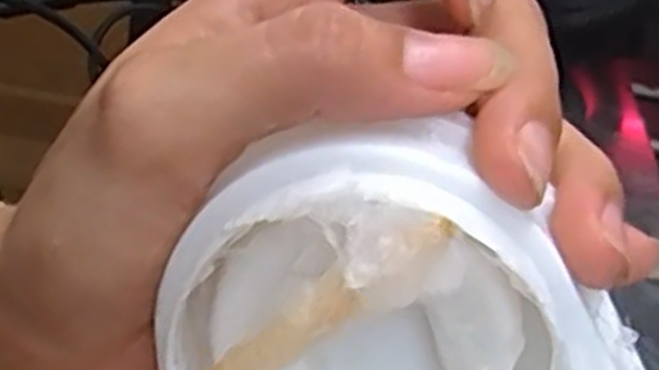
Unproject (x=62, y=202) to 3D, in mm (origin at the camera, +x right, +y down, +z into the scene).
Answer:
(-46, 3, 163)

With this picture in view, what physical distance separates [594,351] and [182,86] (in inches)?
3.17

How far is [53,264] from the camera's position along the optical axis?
16.7 cm

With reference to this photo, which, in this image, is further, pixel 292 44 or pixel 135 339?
pixel 135 339

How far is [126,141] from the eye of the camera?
0.503 ft

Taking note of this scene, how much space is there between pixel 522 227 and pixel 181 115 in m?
0.06

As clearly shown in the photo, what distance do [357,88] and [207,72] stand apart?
0.079 feet

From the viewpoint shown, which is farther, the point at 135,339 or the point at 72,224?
the point at 135,339

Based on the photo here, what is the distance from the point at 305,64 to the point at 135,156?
0.104ft

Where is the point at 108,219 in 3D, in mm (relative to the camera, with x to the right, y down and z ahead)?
(-37, 6, 161)

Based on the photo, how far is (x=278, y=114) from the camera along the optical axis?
0.15 metres

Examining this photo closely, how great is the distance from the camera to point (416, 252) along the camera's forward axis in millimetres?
142

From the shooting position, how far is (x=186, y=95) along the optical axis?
152 millimetres

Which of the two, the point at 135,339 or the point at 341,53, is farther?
the point at 135,339

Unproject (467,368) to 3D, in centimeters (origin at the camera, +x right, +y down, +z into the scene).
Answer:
(2.4, 3.3, 17.2)

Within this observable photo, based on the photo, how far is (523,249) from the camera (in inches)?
6.06

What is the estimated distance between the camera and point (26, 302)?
17.8 centimetres

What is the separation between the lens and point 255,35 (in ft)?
0.50

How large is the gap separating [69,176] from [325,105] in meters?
0.05

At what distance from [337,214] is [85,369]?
7.8cm

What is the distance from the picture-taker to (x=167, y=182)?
0.16m
